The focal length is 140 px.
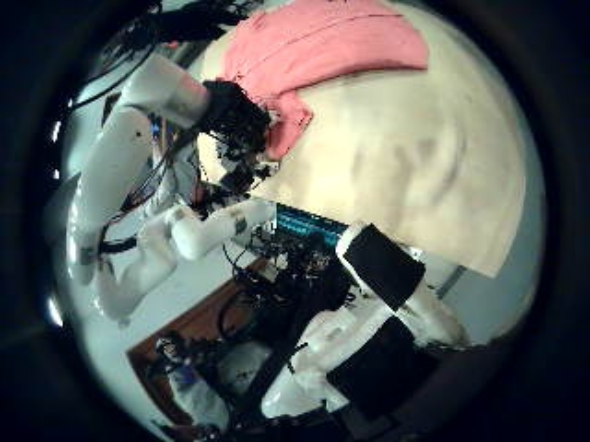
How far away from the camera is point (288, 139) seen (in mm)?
317

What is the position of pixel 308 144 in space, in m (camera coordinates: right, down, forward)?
(0.044, -0.171, 0.302)

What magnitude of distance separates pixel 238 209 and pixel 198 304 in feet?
4.774

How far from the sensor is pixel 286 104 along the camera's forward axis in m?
0.277

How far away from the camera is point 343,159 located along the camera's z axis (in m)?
0.272

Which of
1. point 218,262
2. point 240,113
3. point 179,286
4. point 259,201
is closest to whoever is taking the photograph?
point 240,113

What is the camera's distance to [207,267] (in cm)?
157.0

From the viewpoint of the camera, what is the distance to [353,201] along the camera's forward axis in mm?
294

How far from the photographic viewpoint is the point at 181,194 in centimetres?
123.7

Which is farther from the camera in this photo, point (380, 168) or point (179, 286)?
point (179, 286)

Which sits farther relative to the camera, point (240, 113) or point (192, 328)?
point (192, 328)

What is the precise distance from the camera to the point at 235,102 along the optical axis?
0.546 ft

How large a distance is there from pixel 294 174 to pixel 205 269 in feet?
5.880

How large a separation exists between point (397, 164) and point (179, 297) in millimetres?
1961

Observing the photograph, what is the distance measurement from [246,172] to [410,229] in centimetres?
38.7

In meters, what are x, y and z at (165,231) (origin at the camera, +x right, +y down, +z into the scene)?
(-0.318, 0.036, 0.276)

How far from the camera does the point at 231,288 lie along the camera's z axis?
1428 mm

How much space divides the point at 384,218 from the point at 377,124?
19.4cm

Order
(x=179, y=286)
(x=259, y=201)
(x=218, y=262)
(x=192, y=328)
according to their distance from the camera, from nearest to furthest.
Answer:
1. (x=259, y=201)
2. (x=192, y=328)
3. (x=179, y=286)
4. (x=218, y=262)

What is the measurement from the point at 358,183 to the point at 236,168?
0.272 m

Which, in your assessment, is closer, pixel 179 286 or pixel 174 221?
pixel 174 221

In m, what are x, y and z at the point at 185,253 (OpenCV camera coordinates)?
(-0.260, 0.090, 0.288)

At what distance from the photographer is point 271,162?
1.188 ft
